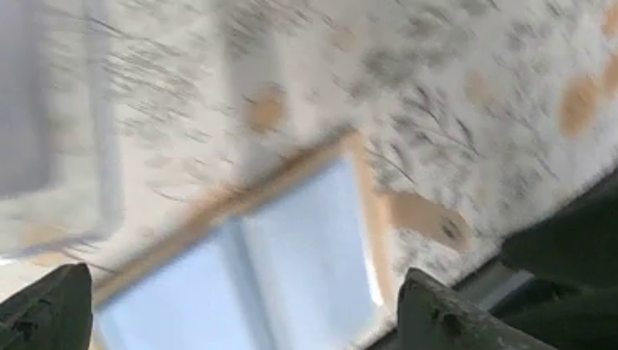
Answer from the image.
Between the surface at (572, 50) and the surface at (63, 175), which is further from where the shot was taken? Looks like the surface at (572, 50).
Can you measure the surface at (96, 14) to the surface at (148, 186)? The distance is about 0.068 meters.
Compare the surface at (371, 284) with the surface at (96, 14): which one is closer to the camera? It's the surface at (96, 14).
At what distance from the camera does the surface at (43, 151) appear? I'd estimate 0.238 meters.
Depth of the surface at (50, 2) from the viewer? 0.226 meters.
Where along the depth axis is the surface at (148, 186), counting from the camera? Close to 0.270 meters.
